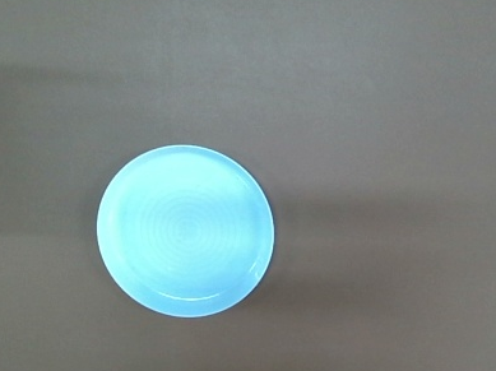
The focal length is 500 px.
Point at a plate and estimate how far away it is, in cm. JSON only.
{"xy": [186, 236], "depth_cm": 53.4}
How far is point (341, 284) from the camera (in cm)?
55.5
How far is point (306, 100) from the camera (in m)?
0.505
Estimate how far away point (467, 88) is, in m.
0.504
